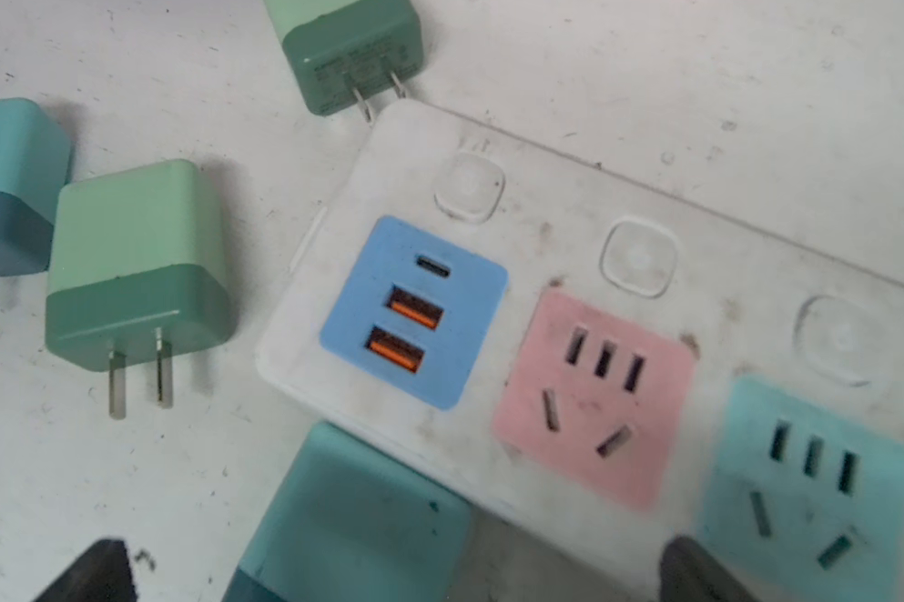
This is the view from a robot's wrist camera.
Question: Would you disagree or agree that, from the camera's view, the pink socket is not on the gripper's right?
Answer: Disagree

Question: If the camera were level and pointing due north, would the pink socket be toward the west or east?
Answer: East

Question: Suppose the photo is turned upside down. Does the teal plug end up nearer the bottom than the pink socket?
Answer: No

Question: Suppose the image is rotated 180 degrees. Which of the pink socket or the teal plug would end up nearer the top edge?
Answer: The teal plug

